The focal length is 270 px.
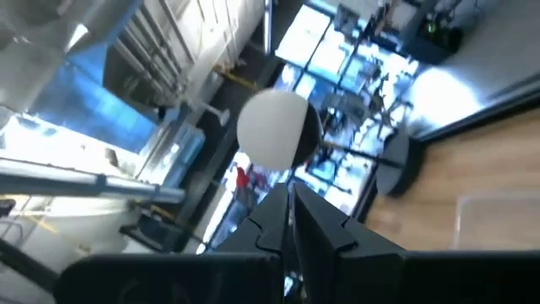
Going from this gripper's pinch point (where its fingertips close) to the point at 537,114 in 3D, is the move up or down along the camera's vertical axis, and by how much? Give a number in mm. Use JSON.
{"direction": "up", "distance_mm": 68}

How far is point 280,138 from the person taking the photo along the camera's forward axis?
659 millimetres

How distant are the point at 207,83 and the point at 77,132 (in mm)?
2187

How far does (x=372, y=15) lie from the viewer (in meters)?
4.13

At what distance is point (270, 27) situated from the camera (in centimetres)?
468.8

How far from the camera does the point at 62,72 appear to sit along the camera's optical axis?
2.03m

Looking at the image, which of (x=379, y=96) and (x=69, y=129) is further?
(x=379, y=96)

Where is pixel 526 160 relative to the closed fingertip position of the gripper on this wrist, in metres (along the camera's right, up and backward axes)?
(0.309, 0.008, -0.227)

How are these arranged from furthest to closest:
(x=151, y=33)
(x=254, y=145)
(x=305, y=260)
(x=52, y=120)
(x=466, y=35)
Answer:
1. (x=466, y=35)
2. (x=151, y=33)
3. (x=52, y=120)
4. (x=254, y=145)
5. (x=305, y=260)

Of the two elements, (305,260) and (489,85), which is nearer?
(305,260)

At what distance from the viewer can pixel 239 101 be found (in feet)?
14.84

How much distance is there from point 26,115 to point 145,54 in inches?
54.03

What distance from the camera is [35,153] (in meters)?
2.10

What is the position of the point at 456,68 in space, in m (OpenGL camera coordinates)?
(2.119, 0.942, -3.072)

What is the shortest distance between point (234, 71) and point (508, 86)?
363.6 cm

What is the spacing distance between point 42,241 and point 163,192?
1.25 metres

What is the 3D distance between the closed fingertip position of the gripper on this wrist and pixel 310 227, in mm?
31

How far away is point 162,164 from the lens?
383.3 cm

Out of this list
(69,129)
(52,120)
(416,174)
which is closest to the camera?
(416,174)

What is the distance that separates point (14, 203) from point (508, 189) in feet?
9.33

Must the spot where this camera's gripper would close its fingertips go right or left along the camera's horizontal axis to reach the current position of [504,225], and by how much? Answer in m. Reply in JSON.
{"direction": "right", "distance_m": 0.268}

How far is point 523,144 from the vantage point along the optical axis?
0.35m

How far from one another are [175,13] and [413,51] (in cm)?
299.3

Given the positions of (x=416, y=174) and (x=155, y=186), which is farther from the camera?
(x=155, y=186)

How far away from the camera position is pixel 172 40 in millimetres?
3213

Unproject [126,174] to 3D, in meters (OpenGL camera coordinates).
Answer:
(-1.719, -0.269, -3.321)

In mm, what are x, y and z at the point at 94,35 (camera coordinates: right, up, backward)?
(-1371, 914, -2137)
